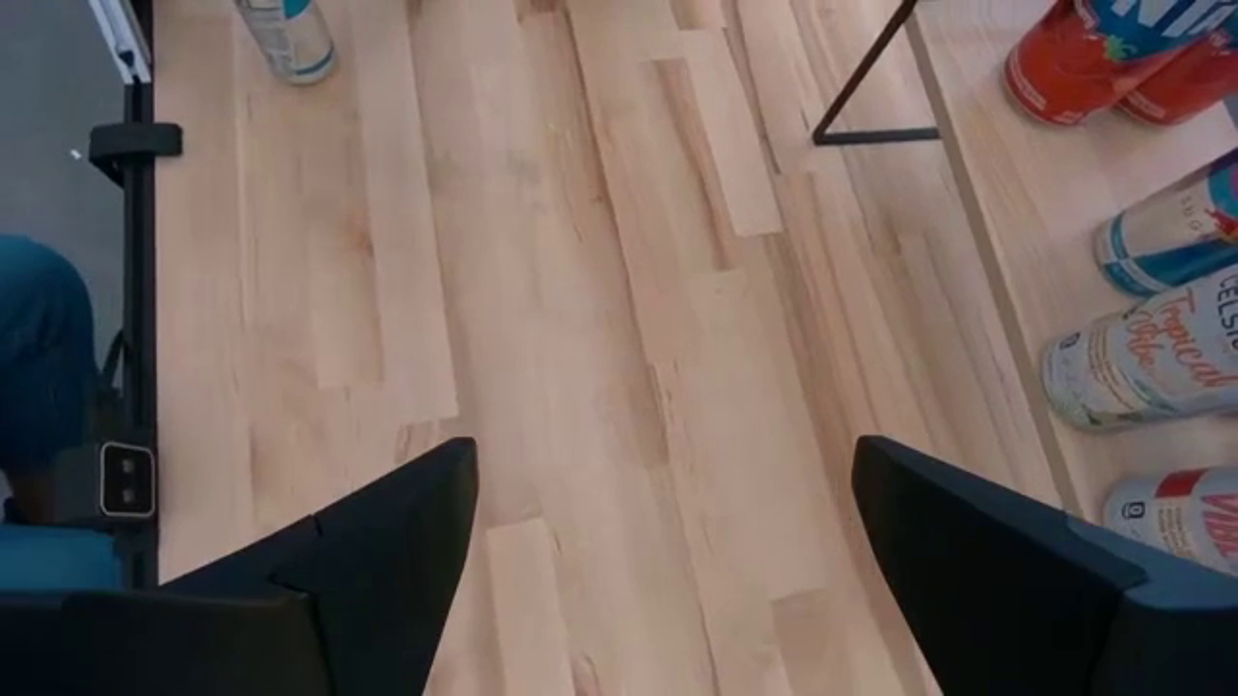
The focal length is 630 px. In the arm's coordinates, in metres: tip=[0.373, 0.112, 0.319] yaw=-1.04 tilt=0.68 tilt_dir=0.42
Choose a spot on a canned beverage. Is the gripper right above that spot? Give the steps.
Canned beverage: at (1142, 368)
Spot straight below the gripper: (585, 531)
Error right in the image ≈ 0.235 m
Error up in the image ≈ 0.061 m
Image right, in the arm's axes = (cos(yaw), sin(yaw)) = (cos(-1.04), sin(-1.04)) = (0.506, -0.862)
Image up, in the arm's axes = (-sin(yaw), cos(yaw)) = (0.862, 0.506)
Move = error right * image right + error up * image up = 0.235 * (0.506, -0.862) + 0.061 * (0.862, 0.506) = (0.171, -0.172) m
New position = tip + move = (0.373, 0.112) + (0.171, -0.172) = (0.544, -0.060) m
Length of the move = sqrt(0.171^2 + (-0.172)^2) = 0.243 m
Lined up (within 0.02 m)? 0.243 >= 0.02, so no
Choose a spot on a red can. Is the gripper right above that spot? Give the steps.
Red can: at (1192, 84)
Spot straight below the gripper: (585, 531)
Error right in the image ≈ 0.334 m
Error up in the image ≈ 0.239 m
Image right, in the arm's axes = (cos(yaw), sin(yaw)) = (cos(-1.04), sin(-1.04)) = (0.506, -0.862)
Image up, in the arm's axes = (-sin(yaw), cos(yaw)) = (0.862, 0.506)
Move = error right * image right + error up * image up = 0.334 * (0.506, -0.862) + 0.239 * (0.862, 0.506) = (0.375, -0.167) m
New position = tip + move = (0.373, 0.112) + (0.375, -0.167) = (0.748, -0.055) m
Length of the move = sqrt(0.375^2 + (-0.167)^2) = 0.411 m
Lined up (within 0.02 m)? 0.411 >= 0.02, so no
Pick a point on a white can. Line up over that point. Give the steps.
White can: at (1171, 511)
Spot straight below the gripper: (585, 531)
Error right in the image ≈ 0.250 m
Error up in the image ≈ 0.002 m
Image right, in the arm's axes = (cos(yaw), sin(yaw)) = (cos(-1.04), sin(-1.04)) = (0.506, -0.862)
Image up, in the arm's axes = (-sin(yaw), cos(yaw)) = (0.862, 0.506)
Move = error right * image right + error up * image up = 0.250 * (0.506, -0.862) + 0.002 * (0.862, 0.506) = (0.128, -0.214) m
New position = tip + move = (0.373, 0.112) + (0.128, -0.214) = (0.501, -0.102) m
Length of the move = sqrt(0.128^2 + (-0.214)^2) = 0.249 m
Lined up to begin with (within 0.02 m)? 0.249 >= 0.02, so no
